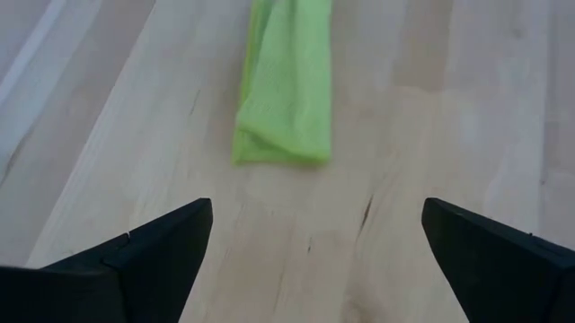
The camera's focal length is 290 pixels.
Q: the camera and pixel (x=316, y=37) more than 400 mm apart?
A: No.
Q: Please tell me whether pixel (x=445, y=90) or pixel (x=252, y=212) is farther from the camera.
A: Pixel (x=445, y=90).
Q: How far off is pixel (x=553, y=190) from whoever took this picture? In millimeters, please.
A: Around 238 mm.
